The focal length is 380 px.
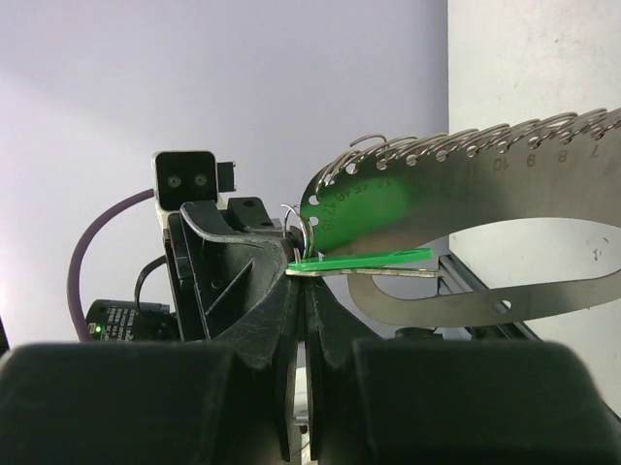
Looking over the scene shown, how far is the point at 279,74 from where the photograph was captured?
644 millimetres

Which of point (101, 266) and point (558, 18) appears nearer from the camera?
point (558, 18)

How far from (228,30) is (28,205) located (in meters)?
0.498

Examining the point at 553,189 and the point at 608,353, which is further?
the point at 608,353

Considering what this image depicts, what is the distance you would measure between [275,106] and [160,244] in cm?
33.5

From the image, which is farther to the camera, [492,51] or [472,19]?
[472,19]

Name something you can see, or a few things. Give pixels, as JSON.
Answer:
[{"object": "tiny silvery key", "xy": [392, 273]}]

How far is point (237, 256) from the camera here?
196mm

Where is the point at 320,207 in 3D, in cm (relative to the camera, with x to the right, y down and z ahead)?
(0.4, -0.8, 13.9)

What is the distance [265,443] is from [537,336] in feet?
1.302

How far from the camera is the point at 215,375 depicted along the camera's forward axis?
0.034 metres

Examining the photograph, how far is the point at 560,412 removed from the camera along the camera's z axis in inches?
1.18

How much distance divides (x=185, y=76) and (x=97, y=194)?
27.4cm

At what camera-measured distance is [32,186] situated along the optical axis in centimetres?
70.5

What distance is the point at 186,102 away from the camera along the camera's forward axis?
0.659 metres

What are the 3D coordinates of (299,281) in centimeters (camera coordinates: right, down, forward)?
(-0.3, 1.7, 13.3)

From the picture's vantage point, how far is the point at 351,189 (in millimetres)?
136

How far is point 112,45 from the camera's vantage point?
2.095 ft
